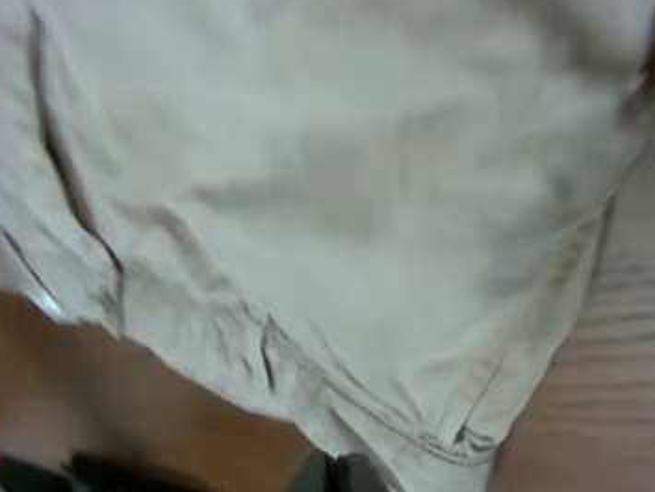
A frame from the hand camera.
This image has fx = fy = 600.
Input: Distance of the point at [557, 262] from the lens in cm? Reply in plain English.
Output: Around 18.6 cm.
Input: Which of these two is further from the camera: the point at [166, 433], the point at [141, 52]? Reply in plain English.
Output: My answer is the point at [166, 433].
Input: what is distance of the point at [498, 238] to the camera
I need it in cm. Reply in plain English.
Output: Maybe 18.8 cm.
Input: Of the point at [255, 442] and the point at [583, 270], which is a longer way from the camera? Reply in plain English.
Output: The more distant is the point at [255, 442].
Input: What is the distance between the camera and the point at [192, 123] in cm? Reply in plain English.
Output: That's 23.1 cm.
